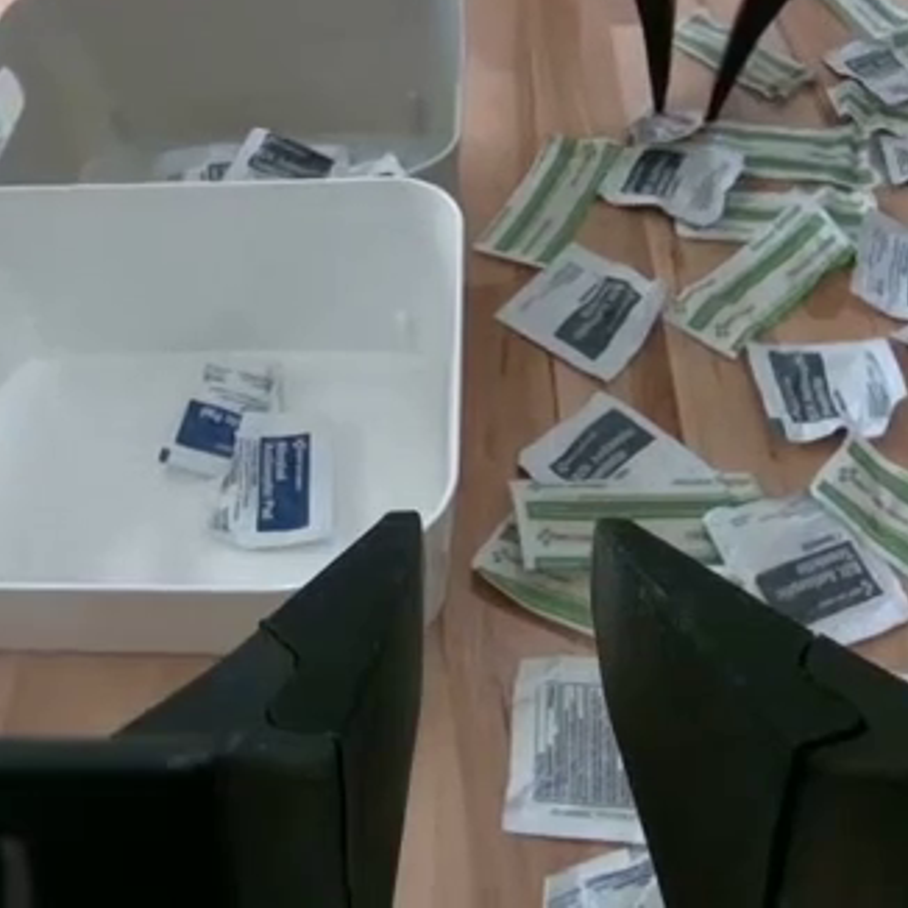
Which vertical rule-of-thirds line is the white bin seen at (x=4, y=522) farther from: left or right?
A: left
B: right
B

Suppose the lens faces south horizontally: is the white bin seen at (x=4, y=522) more to the east or west of the image centre?
A: east
B: west
A

